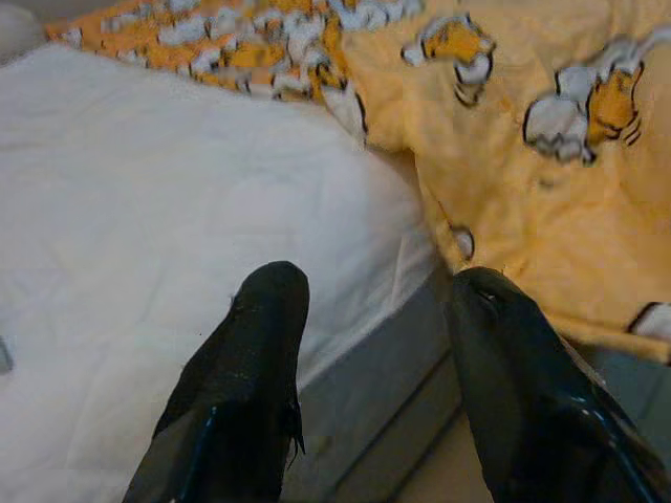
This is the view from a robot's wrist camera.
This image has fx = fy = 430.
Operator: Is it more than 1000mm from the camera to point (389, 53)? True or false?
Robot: False
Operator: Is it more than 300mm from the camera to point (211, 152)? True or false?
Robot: True
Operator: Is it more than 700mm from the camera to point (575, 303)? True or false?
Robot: False
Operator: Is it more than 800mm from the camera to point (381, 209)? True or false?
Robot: False
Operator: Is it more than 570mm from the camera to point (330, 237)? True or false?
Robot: False
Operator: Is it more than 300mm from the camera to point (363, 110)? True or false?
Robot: True
